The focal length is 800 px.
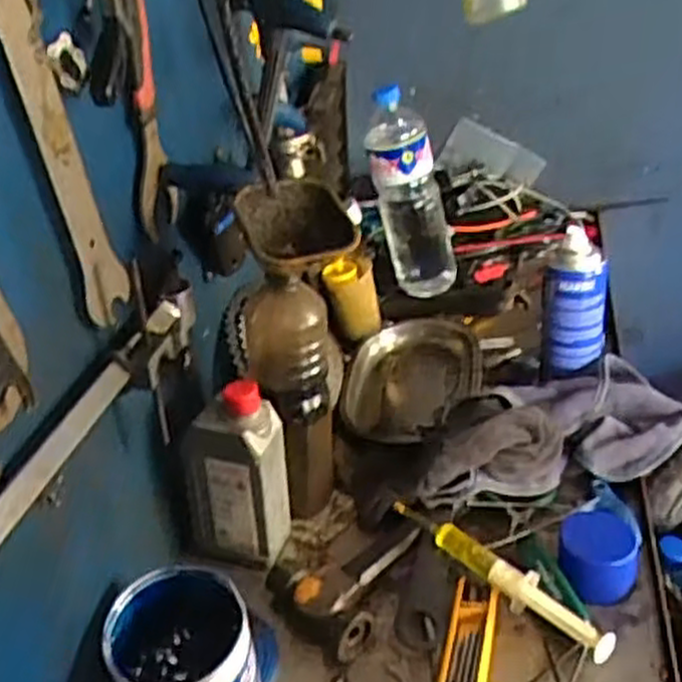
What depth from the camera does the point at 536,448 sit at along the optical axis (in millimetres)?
773

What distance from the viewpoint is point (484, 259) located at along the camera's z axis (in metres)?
1.047

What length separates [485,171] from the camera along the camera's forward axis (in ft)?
4.228

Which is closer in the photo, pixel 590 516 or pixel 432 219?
pixel 590 516

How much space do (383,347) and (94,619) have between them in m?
0.503

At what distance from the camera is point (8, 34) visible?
1.530 feet

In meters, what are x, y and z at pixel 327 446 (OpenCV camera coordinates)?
(-0.013, 0.102, 0.782)

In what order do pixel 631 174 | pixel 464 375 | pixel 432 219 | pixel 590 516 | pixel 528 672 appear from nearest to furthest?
pixel 528 672 < pixel 590 516 < pixel 464 375 < pixel 432 219 < pixel 631 174

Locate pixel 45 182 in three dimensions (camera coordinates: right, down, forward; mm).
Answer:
(-195, -105, 516)

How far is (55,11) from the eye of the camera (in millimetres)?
536

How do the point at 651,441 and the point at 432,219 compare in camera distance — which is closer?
the point at 651,441

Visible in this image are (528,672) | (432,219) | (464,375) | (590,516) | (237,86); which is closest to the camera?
(528,672)

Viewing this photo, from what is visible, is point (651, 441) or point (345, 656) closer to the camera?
point (345, 656)

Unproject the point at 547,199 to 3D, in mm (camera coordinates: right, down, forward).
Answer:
(334, -229, 1284)

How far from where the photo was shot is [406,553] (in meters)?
0.738

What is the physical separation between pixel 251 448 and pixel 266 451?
1.8cm

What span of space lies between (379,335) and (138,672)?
0.512m

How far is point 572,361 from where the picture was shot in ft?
2.876

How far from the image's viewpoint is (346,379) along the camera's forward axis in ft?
3.159

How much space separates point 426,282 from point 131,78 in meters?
0.537

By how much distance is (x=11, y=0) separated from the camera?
46.1 centimetres

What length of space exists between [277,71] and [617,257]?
753 millimetres

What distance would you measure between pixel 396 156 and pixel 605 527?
0.473 m
